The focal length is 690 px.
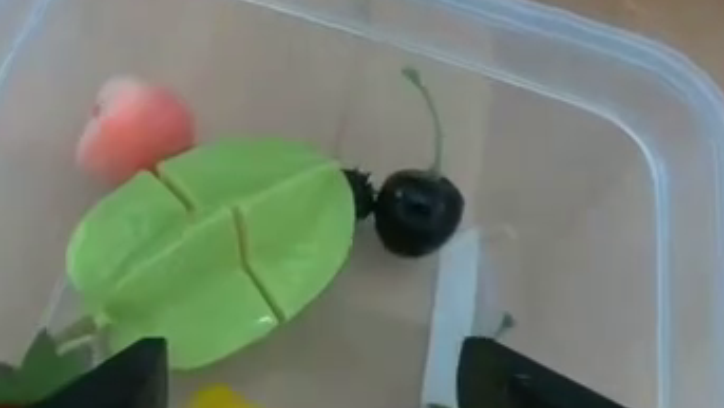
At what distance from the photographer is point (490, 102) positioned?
23.7 centimetres

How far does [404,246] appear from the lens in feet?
0.640

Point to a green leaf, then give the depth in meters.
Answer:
(205, 248), 0.143 meters

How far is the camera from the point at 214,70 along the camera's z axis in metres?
0.217

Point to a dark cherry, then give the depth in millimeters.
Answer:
(421, 212), 189 millimeters

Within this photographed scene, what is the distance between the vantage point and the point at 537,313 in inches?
8.22

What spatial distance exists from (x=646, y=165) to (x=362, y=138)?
81mm

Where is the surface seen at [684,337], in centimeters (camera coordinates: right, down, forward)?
(6.4, 2.7, 14.6)

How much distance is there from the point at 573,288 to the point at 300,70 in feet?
0.353

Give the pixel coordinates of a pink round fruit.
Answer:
(136,125)

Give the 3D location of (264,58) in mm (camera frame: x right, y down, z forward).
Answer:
(-32, -47, 223)

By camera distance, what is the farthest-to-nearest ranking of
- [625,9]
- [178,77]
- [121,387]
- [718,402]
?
1. [625,9]
2. [178,77]
3. [718,402]
4. [121,387]

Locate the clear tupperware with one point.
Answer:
(716,142)

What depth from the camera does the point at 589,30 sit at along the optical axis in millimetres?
170

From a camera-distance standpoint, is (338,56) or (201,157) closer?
(201,157)

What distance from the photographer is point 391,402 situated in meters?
0.186

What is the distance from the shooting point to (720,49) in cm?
28.4

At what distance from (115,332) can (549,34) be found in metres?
0.119

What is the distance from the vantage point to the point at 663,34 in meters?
0.281

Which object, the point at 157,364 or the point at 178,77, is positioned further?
the point at 178,77
